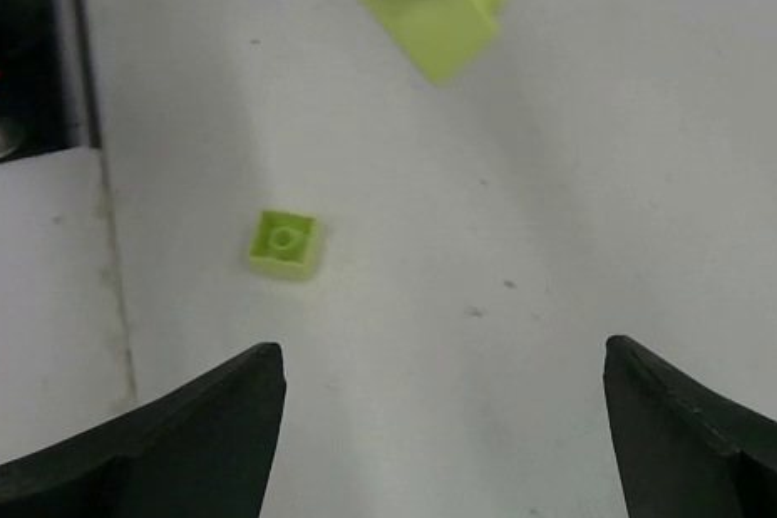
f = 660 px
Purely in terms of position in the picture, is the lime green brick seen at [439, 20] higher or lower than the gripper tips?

Higher.

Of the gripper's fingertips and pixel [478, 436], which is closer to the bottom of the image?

Pixel [478, 436].

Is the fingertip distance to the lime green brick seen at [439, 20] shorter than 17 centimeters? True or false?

True.

